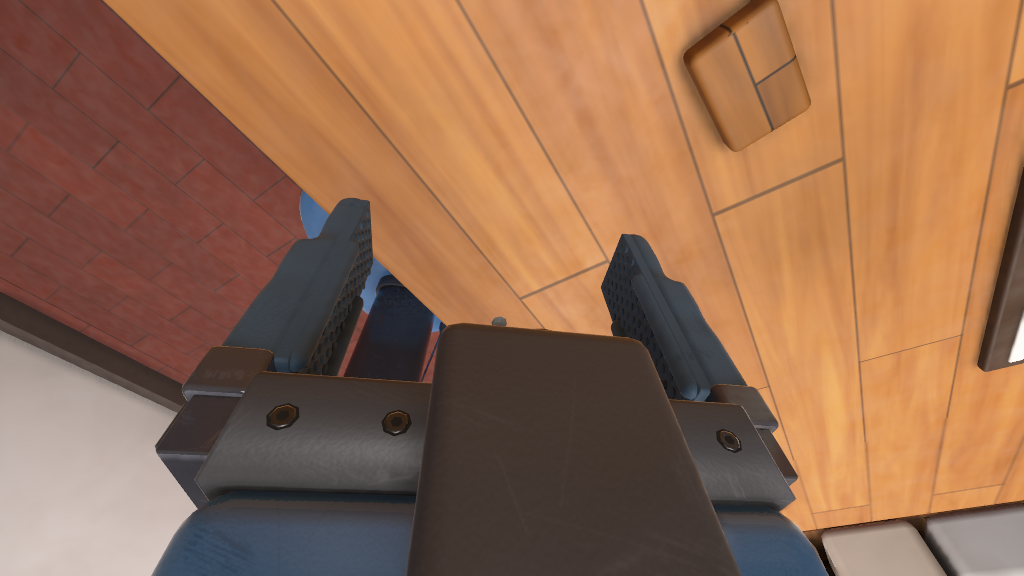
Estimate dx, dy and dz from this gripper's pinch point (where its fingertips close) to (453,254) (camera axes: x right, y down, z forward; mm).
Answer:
(-57, -20, 269)

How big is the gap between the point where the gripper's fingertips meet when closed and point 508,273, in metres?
0.285

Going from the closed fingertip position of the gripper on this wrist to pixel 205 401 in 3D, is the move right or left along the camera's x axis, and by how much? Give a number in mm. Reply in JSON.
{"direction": "left", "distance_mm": 51}

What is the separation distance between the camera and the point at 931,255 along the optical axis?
413mm

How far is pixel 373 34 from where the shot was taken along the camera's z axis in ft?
0.959

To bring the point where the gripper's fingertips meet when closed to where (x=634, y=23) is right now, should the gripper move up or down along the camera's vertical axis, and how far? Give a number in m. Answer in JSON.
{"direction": "up", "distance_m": 0.174}

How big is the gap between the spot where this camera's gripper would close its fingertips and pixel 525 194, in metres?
0.232

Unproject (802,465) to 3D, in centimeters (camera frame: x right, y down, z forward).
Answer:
(53.8, 32.9, 73.4)

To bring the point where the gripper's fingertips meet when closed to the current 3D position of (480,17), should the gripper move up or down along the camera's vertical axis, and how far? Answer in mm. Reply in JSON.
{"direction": "up", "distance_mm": 178}

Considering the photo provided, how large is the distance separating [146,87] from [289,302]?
1.392 m

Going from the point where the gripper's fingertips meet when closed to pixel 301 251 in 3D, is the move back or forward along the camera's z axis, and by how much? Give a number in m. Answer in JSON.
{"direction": "back", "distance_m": 0.046}

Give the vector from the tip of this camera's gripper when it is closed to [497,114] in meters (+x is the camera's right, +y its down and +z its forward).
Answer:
(-0.006, -0.128, 0.171)

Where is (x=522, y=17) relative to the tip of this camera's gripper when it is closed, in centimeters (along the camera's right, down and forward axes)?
(1.4, -17.7, 12.6)

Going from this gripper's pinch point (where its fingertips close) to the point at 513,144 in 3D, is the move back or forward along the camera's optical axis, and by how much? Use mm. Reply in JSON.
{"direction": "forward", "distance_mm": 187}

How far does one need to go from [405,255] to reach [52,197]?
5.209 feet

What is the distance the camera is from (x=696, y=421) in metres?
0.077

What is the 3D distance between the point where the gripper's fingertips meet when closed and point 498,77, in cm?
21.3

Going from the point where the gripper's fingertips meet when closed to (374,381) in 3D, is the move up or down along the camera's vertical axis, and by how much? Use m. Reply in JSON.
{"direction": "down", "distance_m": 0.033}

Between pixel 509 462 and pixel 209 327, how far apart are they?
204.4 cm

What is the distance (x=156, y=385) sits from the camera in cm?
184.0
